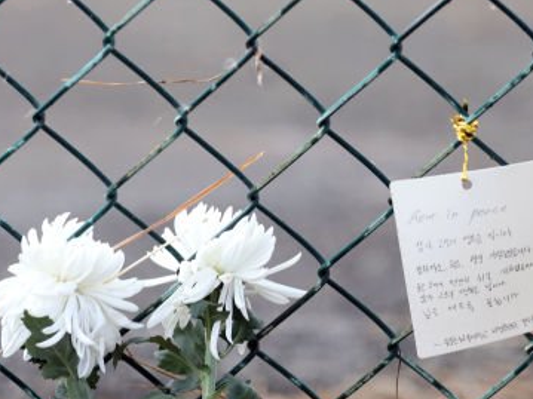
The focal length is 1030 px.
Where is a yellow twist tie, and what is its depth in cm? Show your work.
Location: (463, 135)
Endpoints: (465, 103), (466, 180)
Apparent size = sqrt((466 - 465)^2 + (180 - 103)^2) = 77 px
Real size ≈ 5.6 cm
Distance = focal length * real size / apparent size = 1030 * 5.6 / 77 = 74.9 cm
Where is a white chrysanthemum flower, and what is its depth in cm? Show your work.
Location: (66, 292)
Endpoints: (9, 267), (141, 325)
Apparent size = sqrt((141 - 9)^2 + (325 - 267)^2) = 144 px
Real size ≈ 9.2 cm
Distance = focal length * real size / apparent size = 1030 * 9.2 / 144 = 65.8 cm
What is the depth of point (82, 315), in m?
0.66
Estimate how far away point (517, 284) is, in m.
0.80
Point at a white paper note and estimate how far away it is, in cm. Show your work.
Location: (480, 255)
Endpoints: (460, 349), (499, 168)
Apparent size = sqrt((499 - 460)^2 + (349 - 168)^2) = 185 px
Real size ≈ 14.1 cm
Distance = focal length * real size / apparent size = 1030 * 14.1 / 185 = 78.5 cm
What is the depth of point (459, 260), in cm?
78.5
